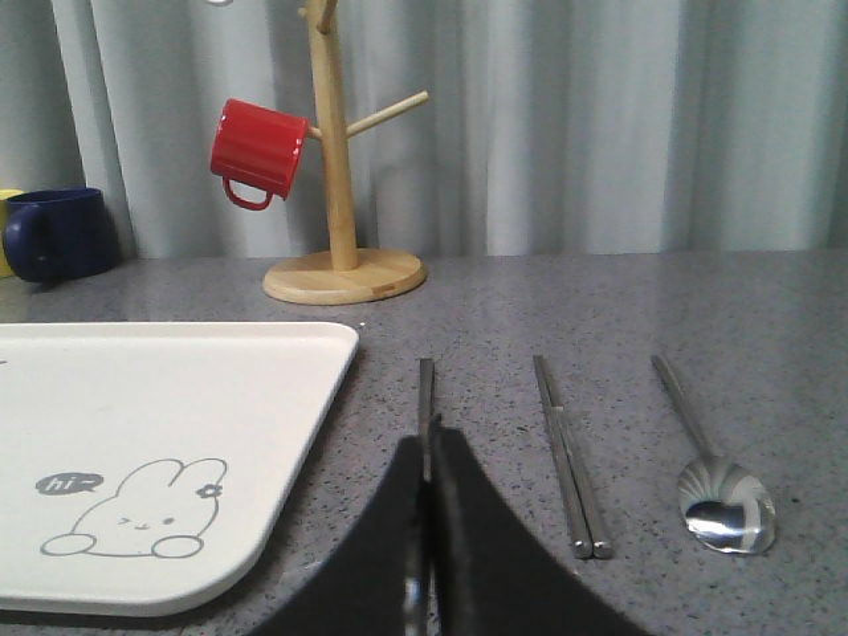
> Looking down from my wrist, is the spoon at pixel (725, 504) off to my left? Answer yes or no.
no
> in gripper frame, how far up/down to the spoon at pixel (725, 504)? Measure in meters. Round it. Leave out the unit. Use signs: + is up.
-0.11
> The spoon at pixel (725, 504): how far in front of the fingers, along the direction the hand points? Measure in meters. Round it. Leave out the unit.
0.14
